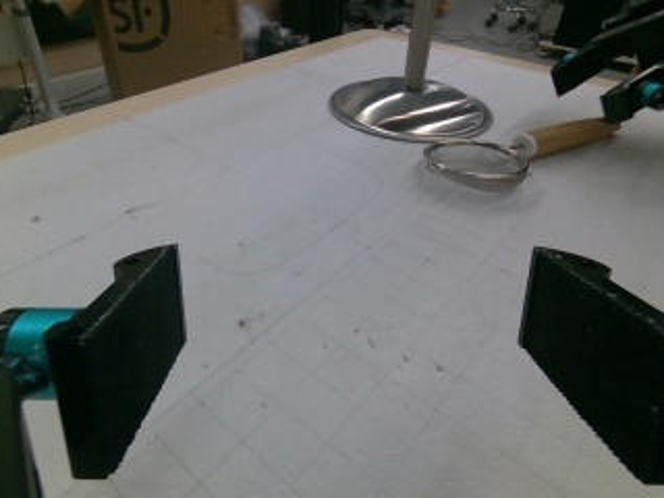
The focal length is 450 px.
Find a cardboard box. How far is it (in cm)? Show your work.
Location: (171, 40)
Opposite edges: (101, 49), (240, 40)
Apparent size = √((240 − 101)² + (49 − 40)²) = 139 px
True size ≈ 52.6 cm
Distance = focal length × true size / apparent size = 450 × 52.6 / 139 = 170.3 cm
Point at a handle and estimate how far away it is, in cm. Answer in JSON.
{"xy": [555, 140], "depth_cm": 33.8}
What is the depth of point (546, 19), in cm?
291.7
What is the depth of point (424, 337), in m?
0.206
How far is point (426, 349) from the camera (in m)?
0.201
